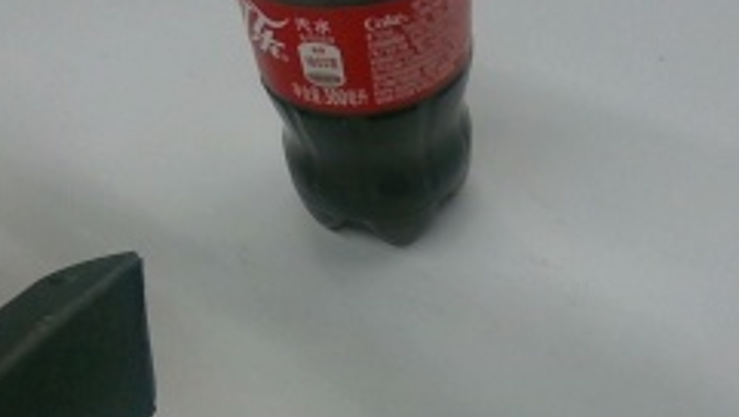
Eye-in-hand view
Out of the surface at x=663, y=289 and the bottle located at x=363, y=62, the one further from the camera is the surface at x=663, y=289.
From the lens, the surface at x=679, y=246 is about 21.9 cm away.
The estimated depth of the surface at x=565, y=102 from the camera is 26.9 cm.
Relative to the camera, the surface at x=455, y=246 sits at a depth of 22.9 cm.
The distance between the lens and the surface at x=338, y=222 is 23.0 cm.
In this image, the depth of the surface at x=651, y=314 is roughly 20.4 cm.
Measured from the camera, the surface at x=581, y=283 is 21.5 cm away.
The vector from the surface at x=455, y=246 to the surface at x=338, y=222 has a length of 4.1 cm.
